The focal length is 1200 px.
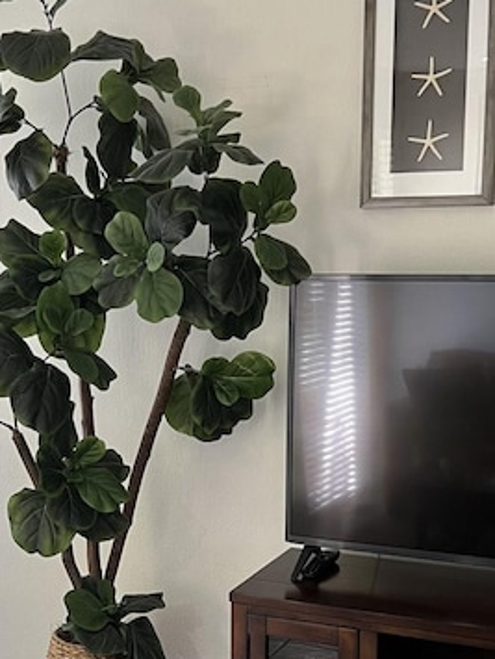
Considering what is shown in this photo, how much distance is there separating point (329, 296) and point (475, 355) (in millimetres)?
366

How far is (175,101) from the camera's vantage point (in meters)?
2.97

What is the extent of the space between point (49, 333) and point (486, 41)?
1220 millimetres

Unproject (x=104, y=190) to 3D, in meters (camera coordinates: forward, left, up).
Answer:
(2.88, 0.34, 0.33)

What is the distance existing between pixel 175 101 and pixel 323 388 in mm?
785

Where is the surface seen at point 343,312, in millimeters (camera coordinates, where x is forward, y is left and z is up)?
(2821, -219, 36)

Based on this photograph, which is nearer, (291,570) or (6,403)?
(291,570)

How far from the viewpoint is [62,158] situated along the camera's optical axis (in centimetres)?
304

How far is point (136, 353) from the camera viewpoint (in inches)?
131

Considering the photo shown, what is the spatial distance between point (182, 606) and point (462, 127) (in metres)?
1.47

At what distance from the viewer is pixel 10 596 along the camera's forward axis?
11.6 feet

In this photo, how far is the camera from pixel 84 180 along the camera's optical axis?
10.6 feet

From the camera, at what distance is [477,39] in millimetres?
2932

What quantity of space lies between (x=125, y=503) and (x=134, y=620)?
32 centimetres

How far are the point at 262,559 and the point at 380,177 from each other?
3.43 feet

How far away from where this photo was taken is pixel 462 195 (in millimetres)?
2961

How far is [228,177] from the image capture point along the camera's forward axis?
10.5 feet

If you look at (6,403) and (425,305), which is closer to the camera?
(425,305)

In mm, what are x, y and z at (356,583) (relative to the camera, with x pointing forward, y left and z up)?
(2783, -253, -589)

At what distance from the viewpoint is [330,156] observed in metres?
3.10
